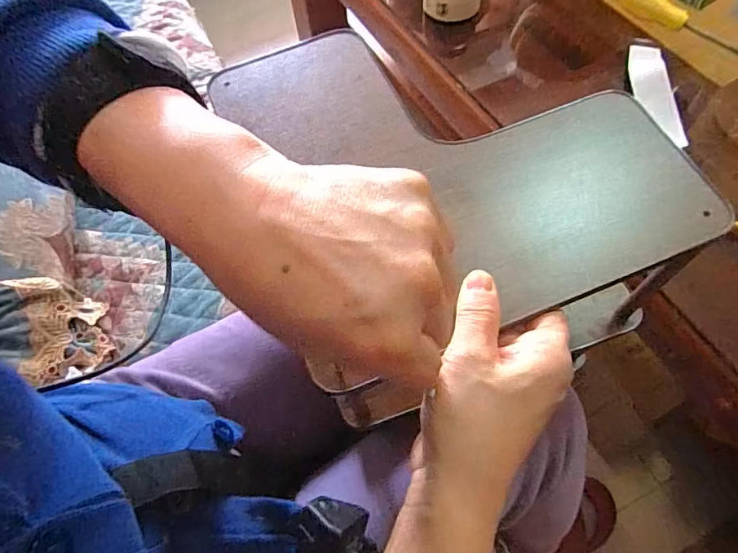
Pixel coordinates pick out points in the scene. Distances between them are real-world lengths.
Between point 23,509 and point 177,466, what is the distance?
113mm

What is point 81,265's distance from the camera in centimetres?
63.3

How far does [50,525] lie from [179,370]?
9.14 inches

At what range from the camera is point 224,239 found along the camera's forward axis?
168 mm

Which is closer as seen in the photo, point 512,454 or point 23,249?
point 512,454

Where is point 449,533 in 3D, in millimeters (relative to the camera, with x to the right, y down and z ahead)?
(35, 113, 198)

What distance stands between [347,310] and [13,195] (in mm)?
626

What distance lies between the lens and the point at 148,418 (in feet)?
1.12

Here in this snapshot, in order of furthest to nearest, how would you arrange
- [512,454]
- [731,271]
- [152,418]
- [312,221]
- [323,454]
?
[731,271], [323,454], [152,418], [512,454], [312,221]

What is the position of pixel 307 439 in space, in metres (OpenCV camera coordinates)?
(-0.055, 0.145, 0.406)

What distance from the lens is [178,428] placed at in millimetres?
342

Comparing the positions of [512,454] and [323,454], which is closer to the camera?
[512,454]

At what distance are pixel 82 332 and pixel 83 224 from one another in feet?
0.62

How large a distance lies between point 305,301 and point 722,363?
0.47 metres

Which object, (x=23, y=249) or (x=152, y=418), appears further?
(x=23, y=249)

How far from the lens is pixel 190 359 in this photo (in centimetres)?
43.4

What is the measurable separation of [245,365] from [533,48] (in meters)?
0.82

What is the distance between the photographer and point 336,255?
16.5cm

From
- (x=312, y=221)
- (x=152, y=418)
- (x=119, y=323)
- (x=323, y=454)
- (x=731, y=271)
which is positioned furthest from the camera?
(x=119, y=323)

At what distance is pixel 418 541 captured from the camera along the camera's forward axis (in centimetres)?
20.4

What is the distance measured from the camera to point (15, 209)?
1.915 feet

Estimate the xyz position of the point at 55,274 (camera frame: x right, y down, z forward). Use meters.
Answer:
(-0.394, 0.000, 0.585)

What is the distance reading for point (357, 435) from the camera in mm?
408
